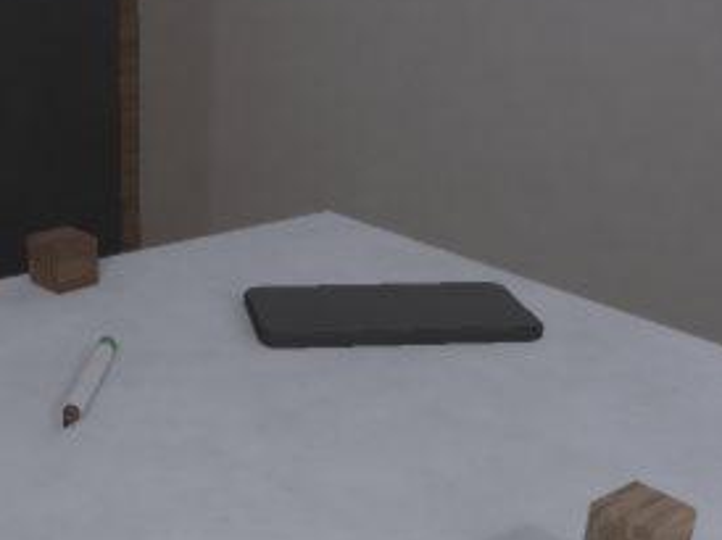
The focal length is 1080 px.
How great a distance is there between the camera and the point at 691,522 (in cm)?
35.3

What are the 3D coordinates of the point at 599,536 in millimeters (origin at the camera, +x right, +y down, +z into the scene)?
(75, 84, 351)

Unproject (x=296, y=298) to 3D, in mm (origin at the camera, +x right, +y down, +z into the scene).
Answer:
(-35, 15, 578)

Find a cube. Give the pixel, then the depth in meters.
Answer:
[61,259], 0.577 meters

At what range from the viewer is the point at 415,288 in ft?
1.990

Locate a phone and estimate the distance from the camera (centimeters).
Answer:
[388,314], 56.6 centimeters

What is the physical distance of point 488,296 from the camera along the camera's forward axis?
1.976 ft

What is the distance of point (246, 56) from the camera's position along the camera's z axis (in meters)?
2.691

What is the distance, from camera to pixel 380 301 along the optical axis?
0.583m

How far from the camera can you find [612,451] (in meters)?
0.459

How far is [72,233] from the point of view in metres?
0.598

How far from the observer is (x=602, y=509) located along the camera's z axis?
0.349 meters
